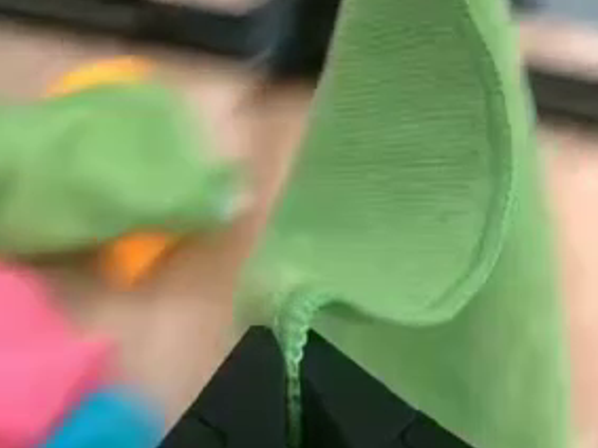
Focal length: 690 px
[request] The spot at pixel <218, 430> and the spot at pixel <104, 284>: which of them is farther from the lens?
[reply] The spot at pixel <104, 284>.
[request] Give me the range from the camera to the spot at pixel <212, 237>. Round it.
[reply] Approximately 0.53 m.
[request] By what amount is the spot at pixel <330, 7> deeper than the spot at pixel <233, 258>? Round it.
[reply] Approximately 0.10 m.
